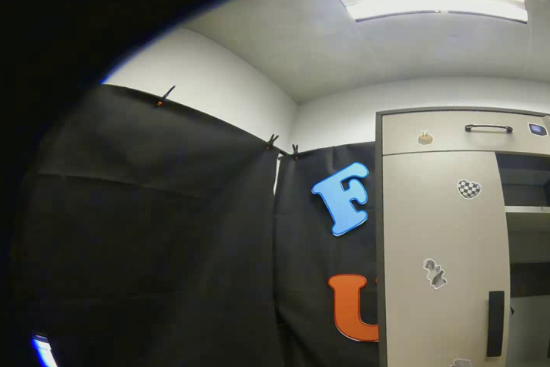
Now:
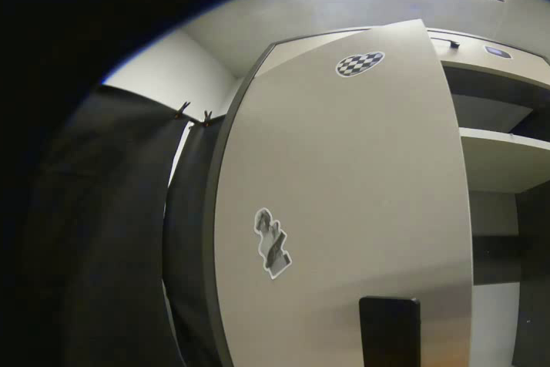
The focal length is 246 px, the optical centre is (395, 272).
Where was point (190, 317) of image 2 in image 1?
[298, 319]
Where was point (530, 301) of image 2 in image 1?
out of view
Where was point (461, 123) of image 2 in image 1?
[514, 184]
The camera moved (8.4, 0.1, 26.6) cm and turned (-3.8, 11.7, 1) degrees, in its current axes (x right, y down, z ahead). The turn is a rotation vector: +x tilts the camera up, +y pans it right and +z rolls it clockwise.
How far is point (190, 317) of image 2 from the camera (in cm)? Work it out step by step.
Match in image 1: (298, 319)
Lens distortion: too large to triangulate
Depth by eye ≈ 57.9 cm
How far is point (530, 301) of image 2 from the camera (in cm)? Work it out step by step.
Match in image 1: out of view, so can't triangulate
Depth by eye ≈ 45.1 cm
